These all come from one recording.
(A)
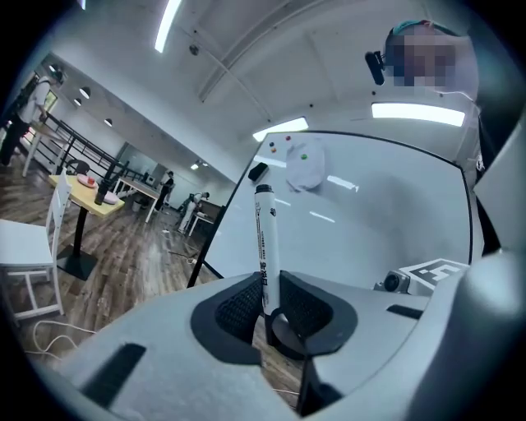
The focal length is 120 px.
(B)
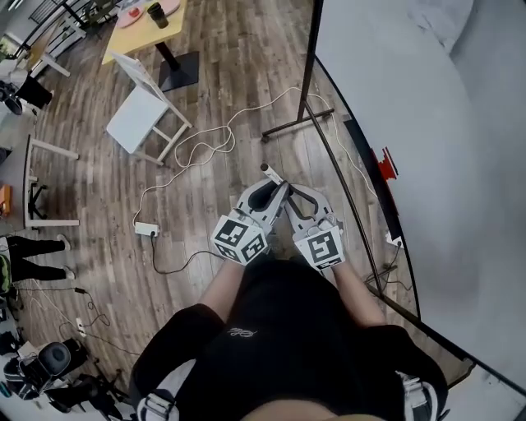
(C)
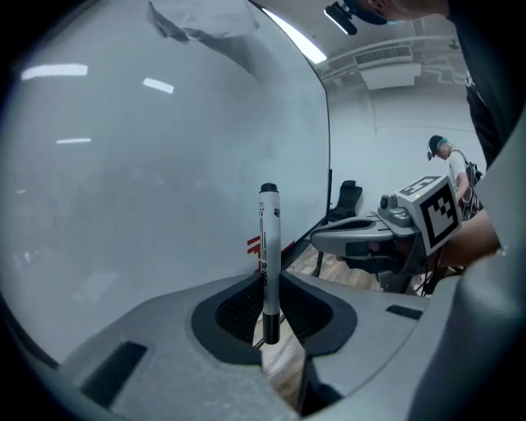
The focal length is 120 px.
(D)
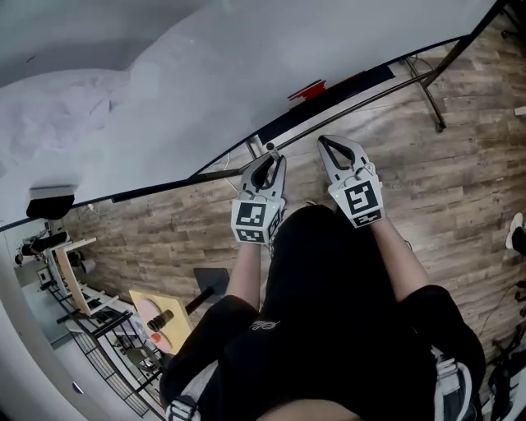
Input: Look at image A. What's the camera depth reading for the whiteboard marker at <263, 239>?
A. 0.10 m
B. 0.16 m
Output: A
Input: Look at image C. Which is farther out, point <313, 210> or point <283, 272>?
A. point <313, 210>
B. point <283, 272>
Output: A
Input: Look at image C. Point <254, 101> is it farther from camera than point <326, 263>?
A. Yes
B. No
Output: B
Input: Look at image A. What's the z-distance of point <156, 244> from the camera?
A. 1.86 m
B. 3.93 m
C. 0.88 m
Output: A
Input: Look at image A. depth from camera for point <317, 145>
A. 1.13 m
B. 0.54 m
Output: B
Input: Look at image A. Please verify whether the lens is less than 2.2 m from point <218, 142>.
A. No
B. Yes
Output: A
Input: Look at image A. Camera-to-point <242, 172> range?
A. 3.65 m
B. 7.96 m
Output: A
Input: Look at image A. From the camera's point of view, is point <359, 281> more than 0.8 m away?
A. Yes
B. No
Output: B
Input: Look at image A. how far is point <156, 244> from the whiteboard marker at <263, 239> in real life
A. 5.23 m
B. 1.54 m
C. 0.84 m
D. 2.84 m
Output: D
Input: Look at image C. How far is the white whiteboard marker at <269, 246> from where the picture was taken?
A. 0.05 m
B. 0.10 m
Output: B
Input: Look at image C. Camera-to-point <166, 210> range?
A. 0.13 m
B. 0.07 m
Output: A
